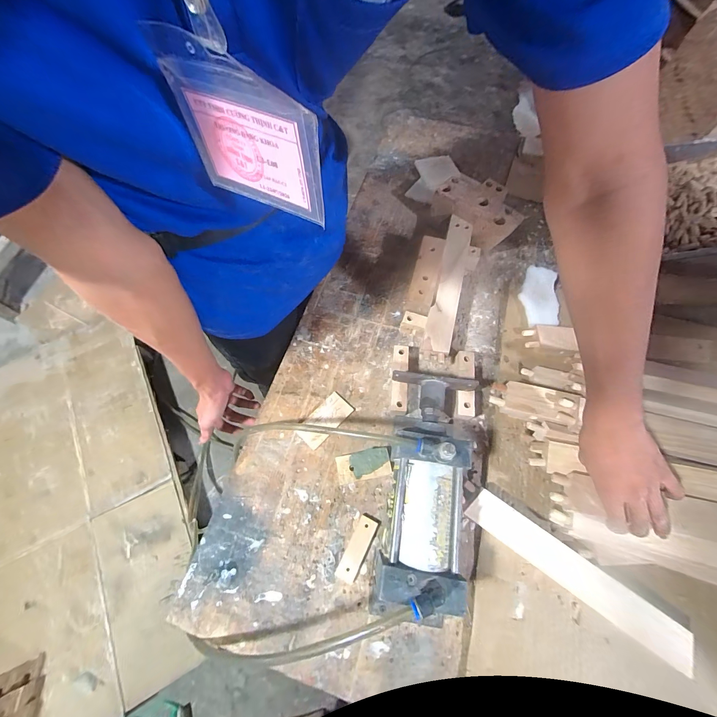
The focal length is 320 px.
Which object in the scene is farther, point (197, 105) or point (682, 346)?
point (682, 346)

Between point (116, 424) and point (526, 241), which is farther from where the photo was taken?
point (116, 424)

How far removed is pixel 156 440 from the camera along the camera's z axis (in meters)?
1.128

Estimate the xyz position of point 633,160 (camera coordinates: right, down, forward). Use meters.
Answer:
(0.184, -0.132, 0.211)

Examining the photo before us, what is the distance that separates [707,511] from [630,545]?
106 mm

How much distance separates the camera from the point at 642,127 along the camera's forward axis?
0.664 feet

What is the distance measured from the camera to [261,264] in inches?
14.72

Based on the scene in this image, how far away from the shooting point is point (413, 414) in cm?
52.1

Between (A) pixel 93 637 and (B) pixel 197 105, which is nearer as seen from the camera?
(B) pixel 197 105

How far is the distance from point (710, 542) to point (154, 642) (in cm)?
134.7

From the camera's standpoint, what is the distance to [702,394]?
46.6cm

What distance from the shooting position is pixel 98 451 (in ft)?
3.662

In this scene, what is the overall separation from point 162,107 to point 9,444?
155.9 cm

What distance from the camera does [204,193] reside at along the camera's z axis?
0.859ft

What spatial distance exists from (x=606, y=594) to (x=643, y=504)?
5.89 inches

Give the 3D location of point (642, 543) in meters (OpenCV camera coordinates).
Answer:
(0.354, 0.230, 0.393)

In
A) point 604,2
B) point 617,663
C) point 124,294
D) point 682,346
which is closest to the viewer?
point 604,2

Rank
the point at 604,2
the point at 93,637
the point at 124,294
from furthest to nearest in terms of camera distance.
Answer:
the point at 93,637 → the point at 124,294 → the point at 604,2

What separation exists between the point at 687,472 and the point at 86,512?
1.500 m

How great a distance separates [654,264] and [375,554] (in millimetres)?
452

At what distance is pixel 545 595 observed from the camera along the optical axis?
1.386 feet

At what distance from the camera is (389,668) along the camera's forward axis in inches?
15.68

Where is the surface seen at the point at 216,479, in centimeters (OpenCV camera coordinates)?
(-53.0, 45.3, 118.1)
